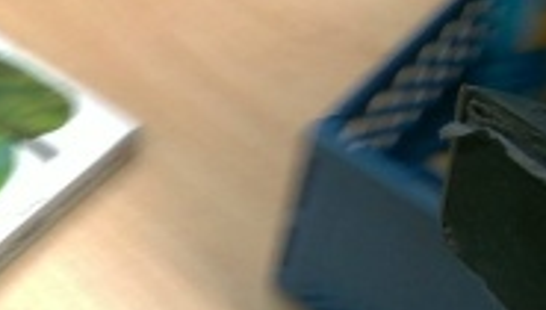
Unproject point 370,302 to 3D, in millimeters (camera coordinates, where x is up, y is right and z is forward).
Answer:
(-45, 28, 215)

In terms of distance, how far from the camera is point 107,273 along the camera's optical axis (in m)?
0.24

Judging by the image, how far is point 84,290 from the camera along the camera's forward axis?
0.24 m

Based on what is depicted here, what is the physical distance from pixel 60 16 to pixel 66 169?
0.389 ft

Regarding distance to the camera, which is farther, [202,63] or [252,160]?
[202,63]

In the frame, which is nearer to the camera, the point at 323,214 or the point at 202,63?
the point at 323,214

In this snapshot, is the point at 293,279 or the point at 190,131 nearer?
the point at 293,279

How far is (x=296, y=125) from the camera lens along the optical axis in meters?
0.30

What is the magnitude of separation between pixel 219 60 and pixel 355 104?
145 mm

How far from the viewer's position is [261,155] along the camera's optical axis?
0.29 metres

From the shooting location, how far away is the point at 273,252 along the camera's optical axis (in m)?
0.26

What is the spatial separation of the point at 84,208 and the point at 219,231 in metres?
0.06

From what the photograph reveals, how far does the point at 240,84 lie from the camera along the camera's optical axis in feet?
1.04

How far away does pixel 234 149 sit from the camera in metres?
0.29

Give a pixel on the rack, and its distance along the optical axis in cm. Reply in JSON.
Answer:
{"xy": [370, 234], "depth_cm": 19.4}

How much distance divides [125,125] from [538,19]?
6.42 inches

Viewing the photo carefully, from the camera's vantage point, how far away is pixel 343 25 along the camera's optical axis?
35.4cm

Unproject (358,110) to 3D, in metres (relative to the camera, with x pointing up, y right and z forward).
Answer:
(0.014, 0.024, 0.200)
